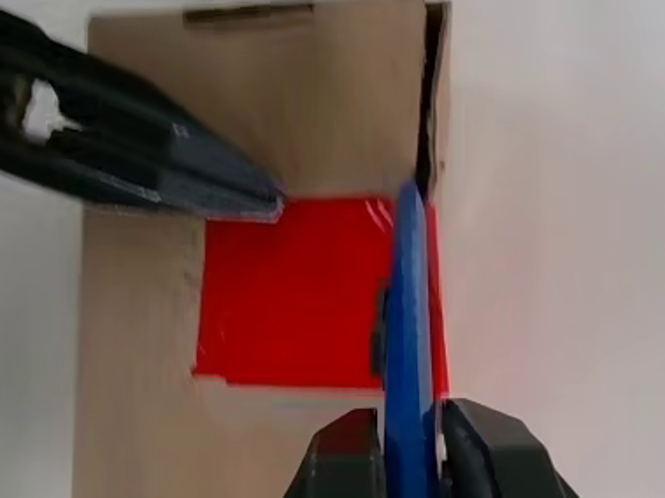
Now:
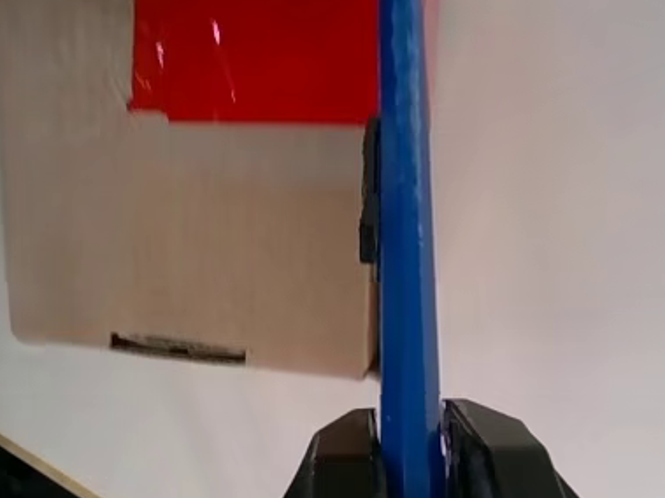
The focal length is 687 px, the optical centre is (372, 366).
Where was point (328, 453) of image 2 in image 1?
on the gripper
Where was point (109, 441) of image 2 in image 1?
out of view
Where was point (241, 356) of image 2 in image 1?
out of view
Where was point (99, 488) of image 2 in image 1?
out of view
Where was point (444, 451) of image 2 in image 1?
on the gripper
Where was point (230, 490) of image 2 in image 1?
out of view
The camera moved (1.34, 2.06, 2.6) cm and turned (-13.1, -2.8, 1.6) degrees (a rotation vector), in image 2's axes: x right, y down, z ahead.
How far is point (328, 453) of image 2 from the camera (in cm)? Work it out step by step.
In image 1: it moves with the camera, so can't triangulate
Depth by eye ≈ 7.6 cm
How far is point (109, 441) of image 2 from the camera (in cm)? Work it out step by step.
In image 1: out of view, so can't triangulate
Depth by eye ≈ 24.2 cm
